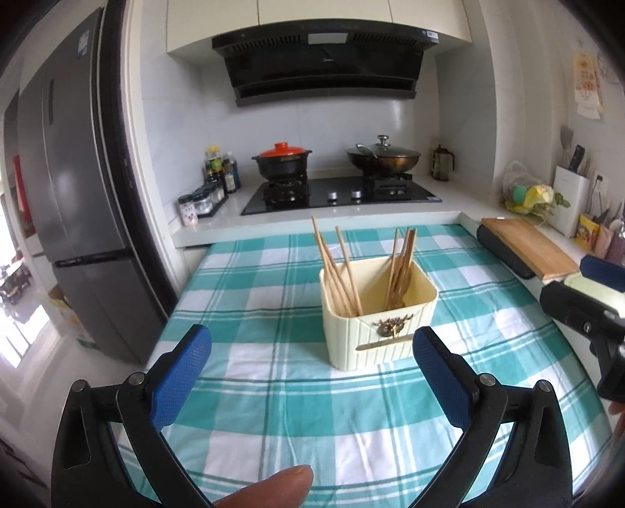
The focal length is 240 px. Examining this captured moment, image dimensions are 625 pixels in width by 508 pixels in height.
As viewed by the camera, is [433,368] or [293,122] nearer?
[433,368]

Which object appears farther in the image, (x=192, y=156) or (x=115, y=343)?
(x=115, y=343)

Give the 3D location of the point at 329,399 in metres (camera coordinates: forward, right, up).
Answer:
(0.317, 0.028, -0.209)

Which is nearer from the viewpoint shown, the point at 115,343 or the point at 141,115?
the point at 141,115

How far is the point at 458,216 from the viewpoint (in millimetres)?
738

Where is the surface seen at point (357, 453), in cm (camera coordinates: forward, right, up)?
(23.6, 6.1, -25.5)

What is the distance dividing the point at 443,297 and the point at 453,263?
155 mm

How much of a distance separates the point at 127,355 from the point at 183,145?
1.265m

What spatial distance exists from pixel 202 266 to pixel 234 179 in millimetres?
628

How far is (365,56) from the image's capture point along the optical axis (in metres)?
0.768

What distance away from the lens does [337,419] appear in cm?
28.7

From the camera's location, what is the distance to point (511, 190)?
68.2 centimetres

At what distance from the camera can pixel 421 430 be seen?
247 mm

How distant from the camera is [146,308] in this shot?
2.823 ft

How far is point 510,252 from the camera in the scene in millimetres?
484

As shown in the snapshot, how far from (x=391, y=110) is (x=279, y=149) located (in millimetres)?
675

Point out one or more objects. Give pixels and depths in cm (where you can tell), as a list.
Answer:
- fridge (70, 195)
- stove (340, 195): 91.0 cm
- teal checked tablecloth (274, 297): 53.1 cm
- red-lidded pot (281, 162): 87.8 cm
- wok (383, 158): 81.4 cm
- cream utensil holder (385, 328): 30.8 cm

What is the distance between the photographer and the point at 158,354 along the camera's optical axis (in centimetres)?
39.4
